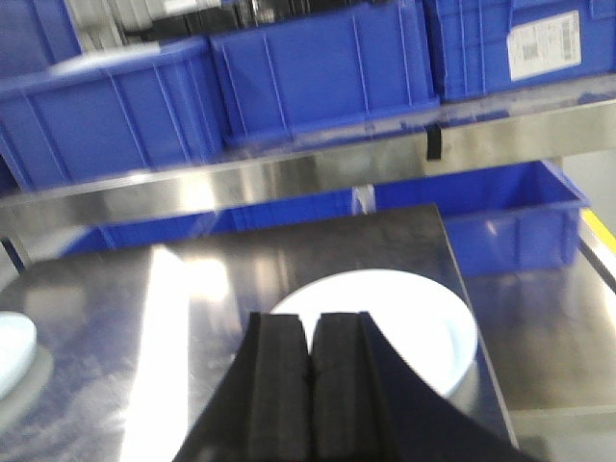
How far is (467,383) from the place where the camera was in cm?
35.7

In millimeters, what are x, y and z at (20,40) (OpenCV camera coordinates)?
(-462, -280, 778)

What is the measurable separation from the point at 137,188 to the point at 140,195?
0.011m

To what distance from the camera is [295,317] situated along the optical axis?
0.359 feet

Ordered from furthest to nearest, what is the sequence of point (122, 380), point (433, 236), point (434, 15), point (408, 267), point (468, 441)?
point (434, 15)
point (433, 236)
point (408, 267)
point (122, 380)
point (468, 441)

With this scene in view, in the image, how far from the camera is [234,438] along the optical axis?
0.075 metres

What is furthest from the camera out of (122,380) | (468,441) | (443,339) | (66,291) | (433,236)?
(66,291)

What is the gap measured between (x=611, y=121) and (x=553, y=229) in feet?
1.981

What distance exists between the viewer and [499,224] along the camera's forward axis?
1.115 meters

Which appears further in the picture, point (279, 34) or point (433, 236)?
point (279, 34)

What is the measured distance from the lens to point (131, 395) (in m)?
0.425

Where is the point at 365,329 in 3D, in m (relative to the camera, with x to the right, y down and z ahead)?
(0.013, 0.025, 0.104)

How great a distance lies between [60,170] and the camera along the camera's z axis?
0.715m

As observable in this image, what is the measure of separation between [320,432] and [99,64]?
66.4cm

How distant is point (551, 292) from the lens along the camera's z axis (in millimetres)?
1092

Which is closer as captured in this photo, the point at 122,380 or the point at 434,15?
the point at 122,380

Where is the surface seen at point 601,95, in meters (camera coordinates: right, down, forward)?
(0.349, -0.141, 0.572)

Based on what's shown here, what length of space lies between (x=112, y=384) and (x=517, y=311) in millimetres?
893

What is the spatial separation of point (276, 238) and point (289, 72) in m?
0.255

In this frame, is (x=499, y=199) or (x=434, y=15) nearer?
(x=434, y=15)

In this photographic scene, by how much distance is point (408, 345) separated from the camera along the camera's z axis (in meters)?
0.403

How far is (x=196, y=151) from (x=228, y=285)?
0.222 meters

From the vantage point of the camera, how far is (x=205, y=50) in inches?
27.65
